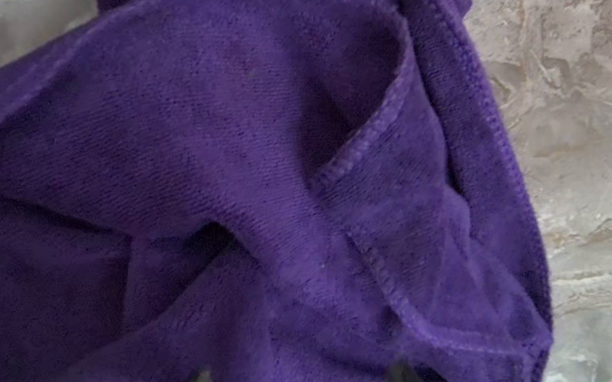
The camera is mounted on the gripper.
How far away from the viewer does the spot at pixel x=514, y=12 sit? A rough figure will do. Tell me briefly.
The spot at pixel x=514, y=12 sits 22cm from the camera.
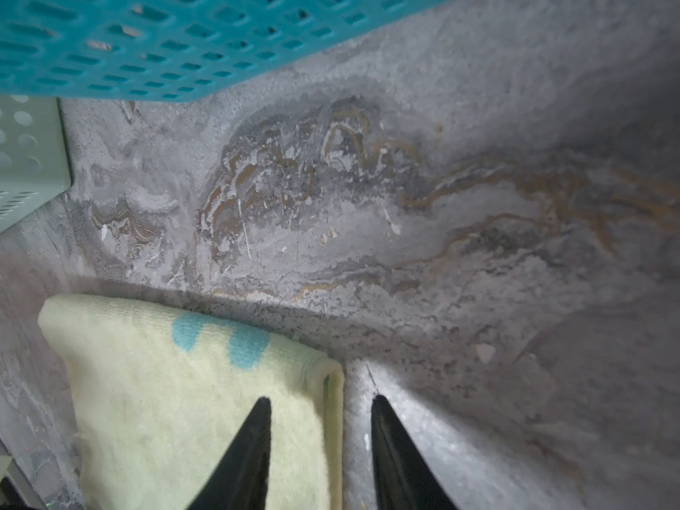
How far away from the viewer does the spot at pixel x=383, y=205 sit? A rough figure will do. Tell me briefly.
The spot at pixel x=383, y=205 sits 10cm from the camera.
